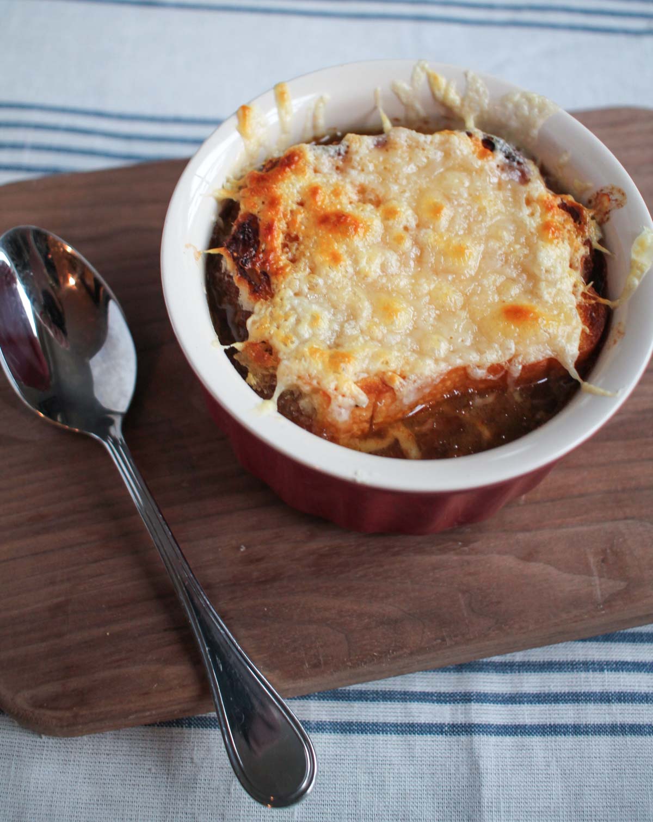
Estimate depth: the broiled cheese located at (410, 266). In cm, please. Number only. -> 31.4
How far is the spoon handle located at (230, 672) from where the picture was taken? In cm, please. Number only. -> 30.7
What is the longest dimension of the spoon handle located at (230, 672)? In cm, please. Number only. -> 11.7
In this image, is the broiled cheese located at (410, 266) narrower than 5.3 centimeters? Reply YES or NO. -> NO
Estimate the distance that separates the broiled cheese located at (410, 266) and the spoon handle located at (230, 672). In cm, please. Number only. -> 12.8
